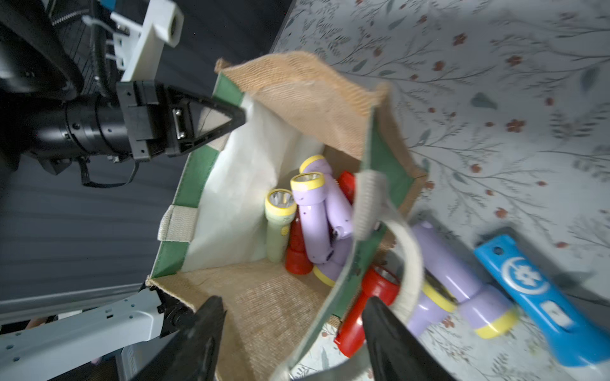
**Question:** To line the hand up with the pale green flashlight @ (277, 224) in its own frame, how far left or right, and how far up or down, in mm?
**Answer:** To center the pale green flashlight @ (277, 224) on the tool axis, the gripper moves 29 millimeters left and 104 millimeters down.

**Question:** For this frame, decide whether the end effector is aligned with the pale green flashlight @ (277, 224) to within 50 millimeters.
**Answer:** no

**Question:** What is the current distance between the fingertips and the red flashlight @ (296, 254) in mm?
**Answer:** Distance from the claw tips to the red flashlight @ (296, 254) is estimated at 246 millimeters.

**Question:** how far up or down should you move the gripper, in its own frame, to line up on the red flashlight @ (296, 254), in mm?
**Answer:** The up/down offset of the red flashlight @ (296, 254) from the tool axis, in the tool frame, is 150 millimeters down.

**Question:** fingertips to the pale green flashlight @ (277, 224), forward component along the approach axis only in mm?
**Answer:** Only counting the approach direction, the pale green flashlight @ (277, 224) is forward of the fingertip plane by 203 millimeters.

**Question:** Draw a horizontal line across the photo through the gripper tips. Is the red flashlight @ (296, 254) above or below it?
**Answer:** The red flashlight @ (296, 254) appears above the gripper tips in the photo.

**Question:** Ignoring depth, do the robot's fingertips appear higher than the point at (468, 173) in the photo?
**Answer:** No.

